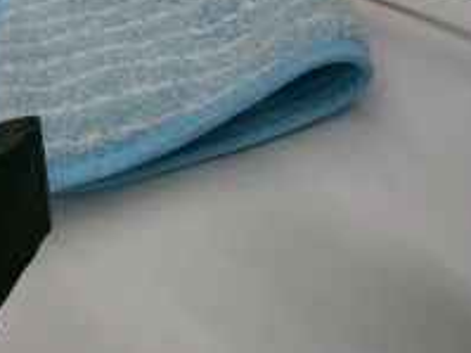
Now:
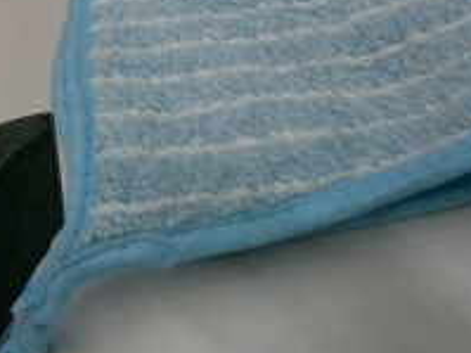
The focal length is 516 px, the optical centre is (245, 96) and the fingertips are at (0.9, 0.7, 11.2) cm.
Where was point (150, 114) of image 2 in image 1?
[31, 89]
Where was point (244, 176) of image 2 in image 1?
[98, 124]
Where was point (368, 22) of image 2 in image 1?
out of view
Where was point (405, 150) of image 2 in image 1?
[224, 88]
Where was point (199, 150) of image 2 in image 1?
[66, 109]
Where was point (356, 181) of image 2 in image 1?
[184, 116]
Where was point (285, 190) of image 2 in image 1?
[128, 130]
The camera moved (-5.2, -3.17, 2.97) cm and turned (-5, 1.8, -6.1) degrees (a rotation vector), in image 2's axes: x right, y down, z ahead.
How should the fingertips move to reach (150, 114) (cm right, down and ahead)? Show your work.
In image 1: (31, 89)
Lens distortion: small
Without the rotation = (31, 89) rotated by (5, -1.8, 6.1) degrees = (15, 19)
Disparity in x = 15 - 150 = -135 px
Pixels from centre = 15 - 245 = -230 px
Depth = (focal length * move right - pixels from centre * move ahead) / disparity = (516 * (-5.2) - (-230) * 2.97) / (-135) = (-2683.2 - (-683.1)) / (-135) = -2000.1 / (-135) = 14.8 cm
Right of the camera = (x - centre x) * depth / focal length = (150 - 245) * 14.8 / 516 = -2.7 cm
Down from the camera = (y - centre y) * depth / focal length = (114 - 96) * 14.8 / 516 = 0.5 cm
From the fingertips = (right, down, depth) - fingertips = (-2.7, 0.5, 14.8) - (0.9, 0.7, 11.2) = (-3.6, -0.2, 3.6) cm
Is that point where the fingertips would close? no
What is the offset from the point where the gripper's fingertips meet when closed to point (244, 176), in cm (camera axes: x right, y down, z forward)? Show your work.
In image 1: (98, 124)
Lens distortion: small
Without the rotation = (98, 124) rotated by (5, -1.8, 6.1) degrees = (81, 62)
Disparity in x = 81 - 244 = -163 px
Pixels from centre = 81 - 245 = -164 px
Depth = (focal length * move right - pixels from centre * move ahead) / disparity = (516 * (-5.2) - (-164) * 2.97) / (-163) = (-2683.2 - (-487.08)) / (-163) = -2196.12 / (-163) = 13.5 cm
Right of the camera = (x - centre x) * depth / focal length = (244 - 245) * 13.5 / 516 = 0.0 cm
Down from the camera = (y - centre y) * depth / focal length = (176 - 96) * 13.5 / 516 = 2.1 cm
From the fingertips = (right, down, depth) - fingertips = (0.0, 2.1, 13.5) - (0.9, 0.7, 11.2) = (-0.9, 1.4, 2.3) cm
Is that point where the fingertips would close? no
